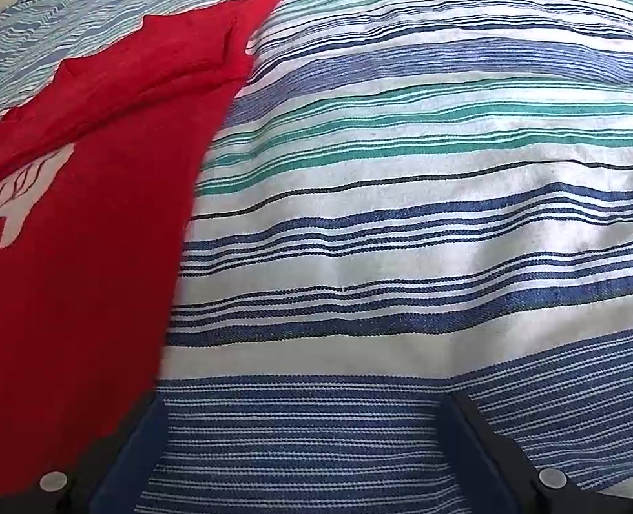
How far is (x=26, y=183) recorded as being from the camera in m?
0.245

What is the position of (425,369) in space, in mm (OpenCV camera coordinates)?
(31, 31, 105)

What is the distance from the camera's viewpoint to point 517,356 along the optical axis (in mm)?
100

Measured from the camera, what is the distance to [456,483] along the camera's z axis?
0.085 metres

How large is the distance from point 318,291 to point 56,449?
0.111 meters

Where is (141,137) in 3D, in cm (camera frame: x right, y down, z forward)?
(-10.7, -7.6, 22.4)

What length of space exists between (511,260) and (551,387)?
4.3 centimetres

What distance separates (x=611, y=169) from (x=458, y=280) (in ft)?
0.299

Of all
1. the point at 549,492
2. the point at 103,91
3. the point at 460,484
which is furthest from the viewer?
the point at 103,91

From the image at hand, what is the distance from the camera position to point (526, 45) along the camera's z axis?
194 millimetres

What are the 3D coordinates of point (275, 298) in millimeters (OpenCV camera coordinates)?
(-13, 13, 129)

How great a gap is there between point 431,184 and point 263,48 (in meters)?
0.200

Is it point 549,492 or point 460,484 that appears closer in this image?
point 549,492

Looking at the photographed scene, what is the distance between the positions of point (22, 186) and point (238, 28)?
21.0 cm

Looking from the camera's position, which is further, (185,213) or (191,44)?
(191,44)

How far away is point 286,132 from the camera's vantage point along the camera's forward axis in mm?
183

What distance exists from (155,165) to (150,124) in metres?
0.056

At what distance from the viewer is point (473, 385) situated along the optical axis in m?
0.099

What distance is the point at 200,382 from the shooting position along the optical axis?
116 mm

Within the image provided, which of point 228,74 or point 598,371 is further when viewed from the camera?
point 228,74

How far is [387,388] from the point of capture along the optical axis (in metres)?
0.104

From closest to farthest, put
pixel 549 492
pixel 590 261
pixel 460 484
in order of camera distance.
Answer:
1. pixel 549 492
2. pixel 460 484
3. pixel 590 261

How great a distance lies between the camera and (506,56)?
190 millimetres
